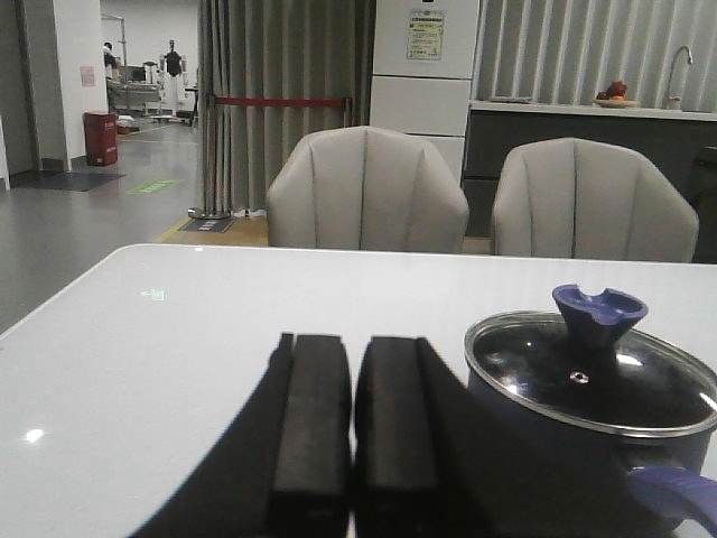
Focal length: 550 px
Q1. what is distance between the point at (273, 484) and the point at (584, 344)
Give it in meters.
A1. 0.349 m

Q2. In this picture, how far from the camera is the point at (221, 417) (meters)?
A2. 0.458 m

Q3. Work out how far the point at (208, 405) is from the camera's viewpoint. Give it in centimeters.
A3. 47.4 cm

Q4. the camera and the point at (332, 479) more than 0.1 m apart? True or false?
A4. false

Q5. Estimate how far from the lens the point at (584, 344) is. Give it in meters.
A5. 0.379 m

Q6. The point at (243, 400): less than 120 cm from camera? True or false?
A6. true

